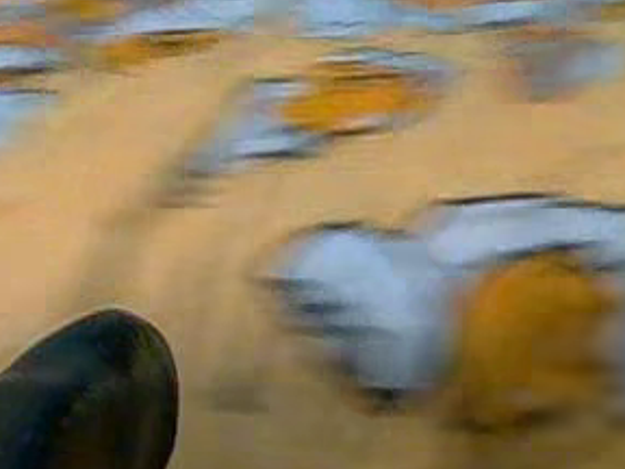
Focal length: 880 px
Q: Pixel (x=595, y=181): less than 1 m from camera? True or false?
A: True.
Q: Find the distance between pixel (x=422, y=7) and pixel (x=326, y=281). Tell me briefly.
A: Estimated: 0.486 m.
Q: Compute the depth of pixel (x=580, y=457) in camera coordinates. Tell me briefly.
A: 0.519 m, roughly.
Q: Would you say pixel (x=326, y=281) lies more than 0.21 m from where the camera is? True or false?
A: True.
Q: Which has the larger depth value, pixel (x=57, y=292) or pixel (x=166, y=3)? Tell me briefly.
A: Pixel (x=166, y=3) is farther.
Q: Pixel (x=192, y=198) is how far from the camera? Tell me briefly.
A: 0.502 m.
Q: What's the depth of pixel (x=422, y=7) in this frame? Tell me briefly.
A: Roughly 0.881 m.
